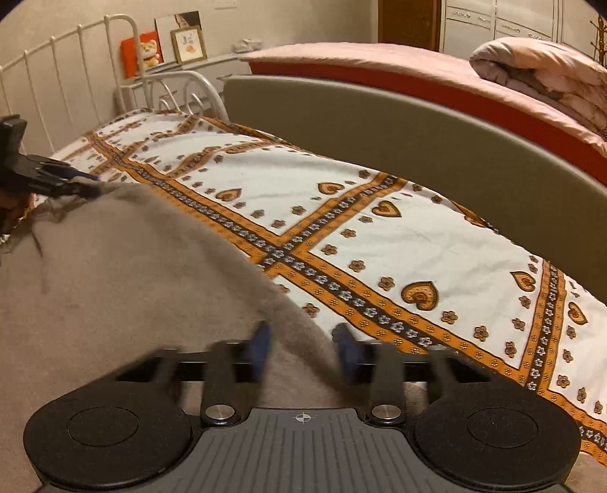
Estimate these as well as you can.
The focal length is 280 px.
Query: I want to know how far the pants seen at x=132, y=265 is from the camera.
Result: The pants seen at x=132, y=265 has a depth from the camera of 200 millimetres.
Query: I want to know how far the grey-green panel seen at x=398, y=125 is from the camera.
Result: The grey-green panel seen at x=398, y=125 has a depth from the camera of 697 millimetres.
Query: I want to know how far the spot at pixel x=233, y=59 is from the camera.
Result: The spot at pixel x=233, y=59 has a depth from the camera of 1723 millimetres.
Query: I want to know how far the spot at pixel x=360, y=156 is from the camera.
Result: The spot at pixel x=360, y=156 has a depth from the camera of 835 millimetres.
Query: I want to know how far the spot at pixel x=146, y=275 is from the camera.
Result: The spot at pixel x=146, y=275 has a depth from the camera of 193 millimetres.
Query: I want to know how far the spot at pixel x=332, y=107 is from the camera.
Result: The spot at pixel x=332, y=107 has a depth from the camera of 807 millimetres.
